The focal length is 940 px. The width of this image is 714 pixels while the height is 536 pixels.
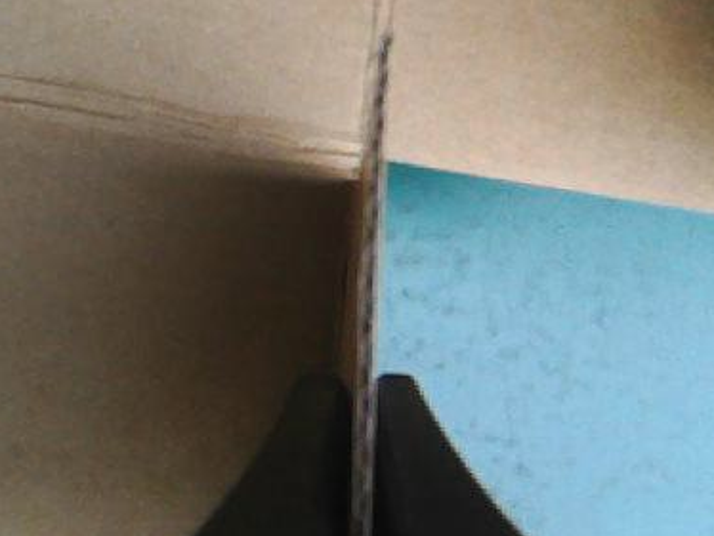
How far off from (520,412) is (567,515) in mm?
37

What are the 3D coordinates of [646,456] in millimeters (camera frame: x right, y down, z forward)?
(83, 54, 279)

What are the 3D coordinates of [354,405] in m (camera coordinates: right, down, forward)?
(0.000, 0.016, 0.110)

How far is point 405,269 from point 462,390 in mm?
36

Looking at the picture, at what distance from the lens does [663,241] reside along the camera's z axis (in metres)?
0.278

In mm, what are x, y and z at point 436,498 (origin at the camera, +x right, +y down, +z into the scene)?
(7, 21, 90)

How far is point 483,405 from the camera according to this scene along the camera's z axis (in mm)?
248

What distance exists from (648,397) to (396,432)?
0.194 metres

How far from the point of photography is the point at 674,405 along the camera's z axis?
0.930 ft

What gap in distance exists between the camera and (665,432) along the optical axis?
282 millimetres

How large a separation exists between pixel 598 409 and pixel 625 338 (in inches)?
0.85

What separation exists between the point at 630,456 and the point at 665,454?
0.013m

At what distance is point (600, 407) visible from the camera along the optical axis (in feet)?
0.882

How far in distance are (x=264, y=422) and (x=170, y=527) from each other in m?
0.029

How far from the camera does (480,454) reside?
0.815 ft

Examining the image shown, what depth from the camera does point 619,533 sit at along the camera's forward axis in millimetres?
280

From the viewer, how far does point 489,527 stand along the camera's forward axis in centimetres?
8.6

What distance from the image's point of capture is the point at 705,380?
28.9 cm
